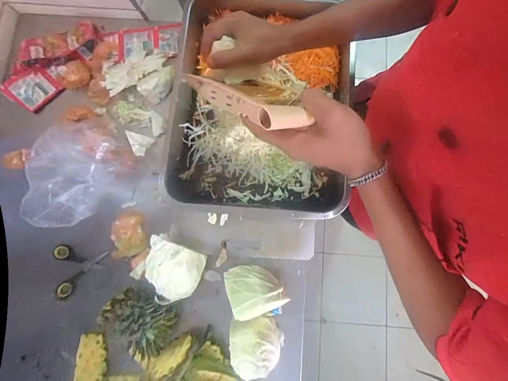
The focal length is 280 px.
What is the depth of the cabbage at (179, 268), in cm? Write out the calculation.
Edges: (145, 259), (199, 283)
True size ~ 10.7 cm
Size in the image = sqrt((199 - 145)**2 + (283 - 259)**2) = 59 px
Depth = focal length * true size / size in the image = 280 * 10.7 / 59 = 50.8 cm
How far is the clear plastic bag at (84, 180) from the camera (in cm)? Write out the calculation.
Edges: (24, 166), (134, 166)
True size ~ 20.4 cm
Size in the image = 134 - 24 = 110 px
Depth = focal length * true size / size in the image = 280 * 20.4 / 110 = 51.9 cm
